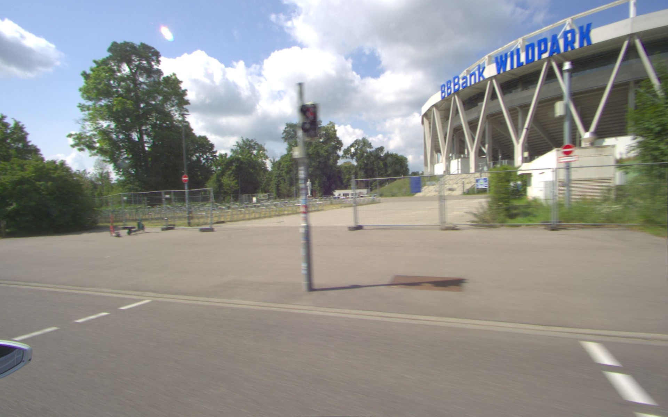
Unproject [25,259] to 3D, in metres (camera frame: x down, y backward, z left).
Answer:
(1.35, -10.82, 9.77)

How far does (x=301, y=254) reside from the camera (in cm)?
938

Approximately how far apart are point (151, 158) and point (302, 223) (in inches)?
1644

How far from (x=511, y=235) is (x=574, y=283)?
565 cm

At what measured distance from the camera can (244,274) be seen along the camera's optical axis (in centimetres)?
741

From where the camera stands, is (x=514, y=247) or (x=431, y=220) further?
(x=431, y=220)

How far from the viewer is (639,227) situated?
10452mm

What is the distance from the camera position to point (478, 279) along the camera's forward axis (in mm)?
6201

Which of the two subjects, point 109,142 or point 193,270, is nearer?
point 193,270

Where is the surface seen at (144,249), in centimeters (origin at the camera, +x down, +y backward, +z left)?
(115, -1177, 653)

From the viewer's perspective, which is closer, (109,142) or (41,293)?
(41,293)

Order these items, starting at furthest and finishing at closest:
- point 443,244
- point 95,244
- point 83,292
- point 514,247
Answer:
point 95,244
point 443,244
point 514,247
point 83,292

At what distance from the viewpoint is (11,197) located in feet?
58.6

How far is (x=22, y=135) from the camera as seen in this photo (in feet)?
68.0

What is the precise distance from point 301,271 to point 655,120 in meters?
14.3

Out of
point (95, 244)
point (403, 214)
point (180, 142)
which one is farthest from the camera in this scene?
point (180, 142)

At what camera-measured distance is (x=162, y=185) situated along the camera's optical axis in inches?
1796

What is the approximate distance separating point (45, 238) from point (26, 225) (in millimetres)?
2754

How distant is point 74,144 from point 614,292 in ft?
181

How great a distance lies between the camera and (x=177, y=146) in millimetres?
44576

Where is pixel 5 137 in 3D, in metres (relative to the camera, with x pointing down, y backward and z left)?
(-4.22, -19.40, 18.67)

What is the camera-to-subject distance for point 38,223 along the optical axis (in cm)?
1808

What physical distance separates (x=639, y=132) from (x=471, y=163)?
58.4 meters
